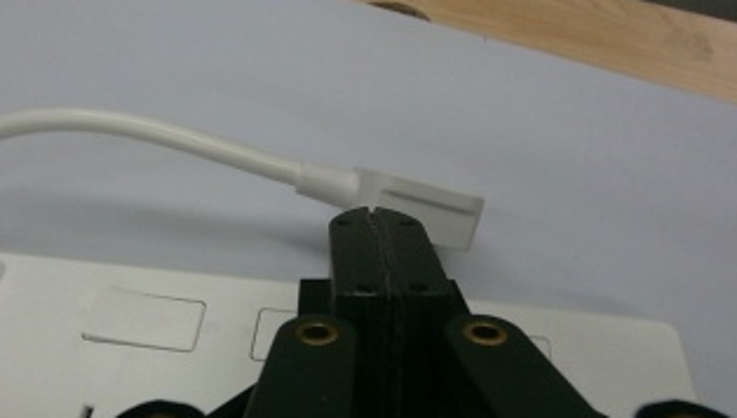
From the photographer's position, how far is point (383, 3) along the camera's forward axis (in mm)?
292

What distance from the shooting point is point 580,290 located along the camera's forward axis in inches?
6.66

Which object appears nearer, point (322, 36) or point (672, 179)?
point (672, 179)

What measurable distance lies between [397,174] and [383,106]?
0.036 metres

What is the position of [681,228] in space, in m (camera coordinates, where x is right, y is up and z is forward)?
(0.109, -0.007, 0.186)

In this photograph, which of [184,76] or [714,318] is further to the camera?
[184,76]

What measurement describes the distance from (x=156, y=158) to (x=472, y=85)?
13.5 centimetres

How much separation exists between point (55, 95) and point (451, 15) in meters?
0.205

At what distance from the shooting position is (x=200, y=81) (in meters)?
0.217

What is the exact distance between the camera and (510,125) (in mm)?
211

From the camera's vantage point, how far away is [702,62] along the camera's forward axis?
27.3 cm

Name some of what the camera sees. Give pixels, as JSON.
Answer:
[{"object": "flat white plug", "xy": [411, 203]}]

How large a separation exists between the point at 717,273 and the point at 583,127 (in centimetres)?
7.1

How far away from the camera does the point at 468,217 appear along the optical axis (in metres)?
0.145

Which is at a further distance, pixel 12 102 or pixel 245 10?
pixel 245 10

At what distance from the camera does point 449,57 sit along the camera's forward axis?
9.19 inches

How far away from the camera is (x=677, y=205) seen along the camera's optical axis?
19.2 centimetres

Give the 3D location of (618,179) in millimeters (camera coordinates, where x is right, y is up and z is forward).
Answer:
(93, 11, 197)
